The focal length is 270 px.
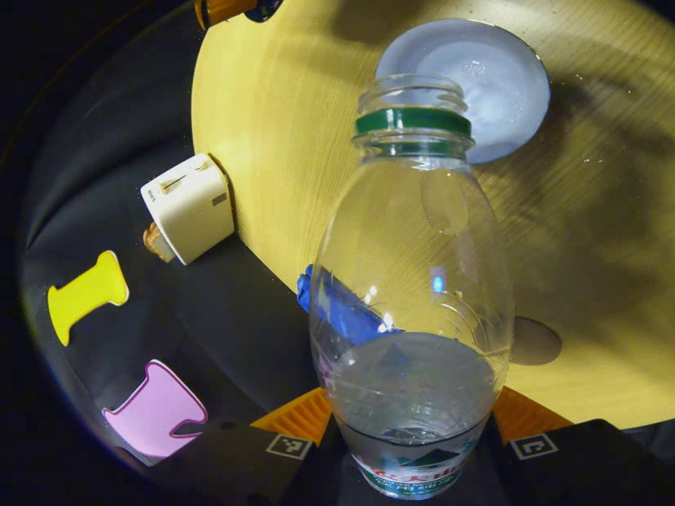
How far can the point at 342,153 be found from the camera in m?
0.216

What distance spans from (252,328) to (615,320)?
0.534 meters

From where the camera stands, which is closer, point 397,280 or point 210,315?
point 397,280

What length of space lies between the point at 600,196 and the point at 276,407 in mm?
510

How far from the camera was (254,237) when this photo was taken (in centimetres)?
52.2

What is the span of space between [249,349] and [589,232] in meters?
0.509

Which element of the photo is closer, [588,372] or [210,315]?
[588,372]

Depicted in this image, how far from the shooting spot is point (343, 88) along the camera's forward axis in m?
0.169

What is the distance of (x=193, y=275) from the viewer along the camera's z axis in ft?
1.687

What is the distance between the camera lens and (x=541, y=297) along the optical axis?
16.1cm

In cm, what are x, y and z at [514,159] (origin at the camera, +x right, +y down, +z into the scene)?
(9.8, -6.4, 11.7)

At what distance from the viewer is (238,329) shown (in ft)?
1.505

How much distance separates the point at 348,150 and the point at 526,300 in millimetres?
212

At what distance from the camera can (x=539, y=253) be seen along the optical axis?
142 millimetres

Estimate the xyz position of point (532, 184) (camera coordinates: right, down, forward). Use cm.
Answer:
(11.2, -4.8, 11.8)

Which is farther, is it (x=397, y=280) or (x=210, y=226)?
(x=210, y=226)

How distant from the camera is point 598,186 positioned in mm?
84
